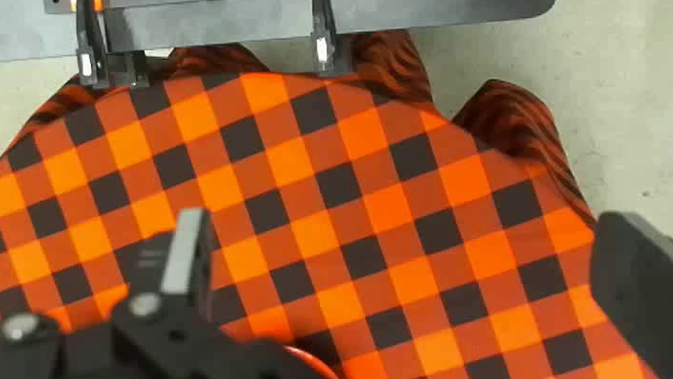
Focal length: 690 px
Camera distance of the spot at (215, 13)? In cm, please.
61cm

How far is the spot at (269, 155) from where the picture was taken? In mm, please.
720mm

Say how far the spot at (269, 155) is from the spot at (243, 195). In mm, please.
51mm

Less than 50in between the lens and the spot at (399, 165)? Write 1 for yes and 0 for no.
1

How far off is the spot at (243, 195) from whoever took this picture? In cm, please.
73cm

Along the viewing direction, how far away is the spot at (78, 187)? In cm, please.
74cm

